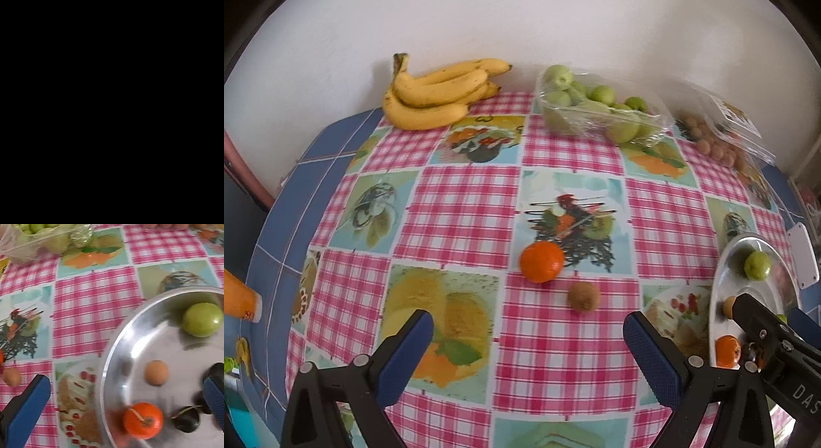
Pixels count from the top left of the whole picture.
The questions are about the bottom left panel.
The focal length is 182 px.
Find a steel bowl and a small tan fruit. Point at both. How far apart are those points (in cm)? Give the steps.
Steel bowl: at (126, 334), depth: about 18.9 cm
Small tan fruit: at (156, 372), depth: about 17.6 cm
Gap in the image plane: about 4.8 cm
Depth gap = 18.9 - 17.6 = 1.3 cm
Total distance = sqrt(gap in the image plane^2 + depth gap^2) = sqrt(4.8^2 + 1.3^2) = 5.0 cm
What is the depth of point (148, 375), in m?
0.18
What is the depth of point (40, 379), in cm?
9.6
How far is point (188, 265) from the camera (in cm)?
25.5
